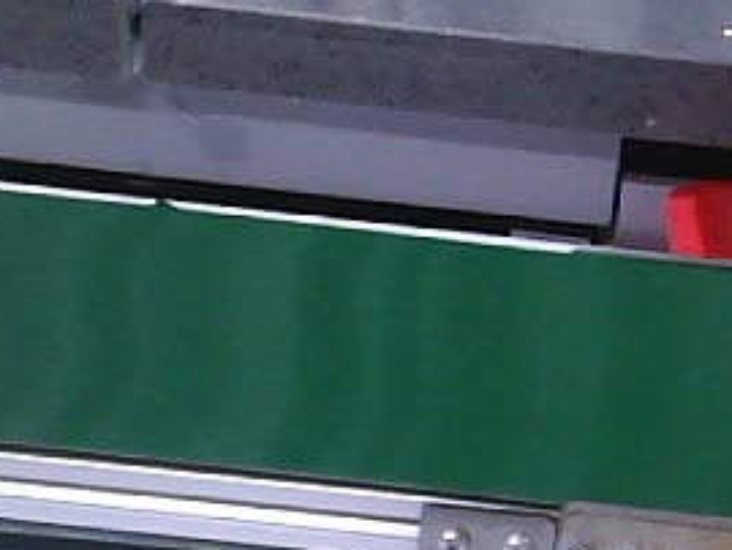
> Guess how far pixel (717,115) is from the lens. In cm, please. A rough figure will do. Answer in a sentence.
The depth of pixel (717,115) is 59 centimeters.
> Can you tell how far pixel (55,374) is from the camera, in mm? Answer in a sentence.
From the viewpoint of this photo, pixel (55,374) is 364 millimeters away.
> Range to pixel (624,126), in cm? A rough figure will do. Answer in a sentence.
Seen from the camera, pixel (624,126) lies at a depth of 60 centimeters.
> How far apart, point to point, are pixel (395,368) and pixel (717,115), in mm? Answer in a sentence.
From pixel (395,368) to pixel (717,115) it is 276 millimeters.
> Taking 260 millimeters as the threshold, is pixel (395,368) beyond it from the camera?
Yes.
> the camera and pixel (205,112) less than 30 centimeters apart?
No.
